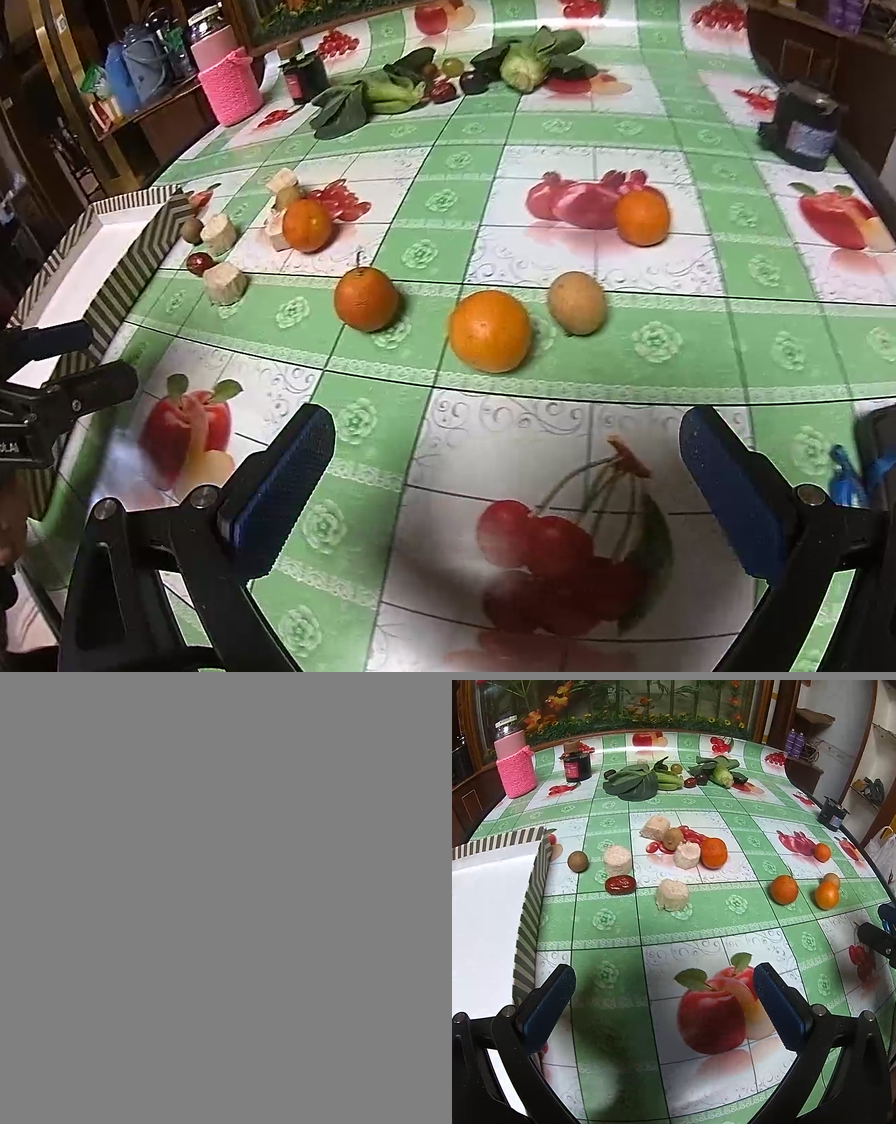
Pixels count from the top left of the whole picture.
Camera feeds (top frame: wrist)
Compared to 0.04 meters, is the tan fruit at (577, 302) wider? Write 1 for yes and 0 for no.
0
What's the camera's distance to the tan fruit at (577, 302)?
roughly 17 centimeters
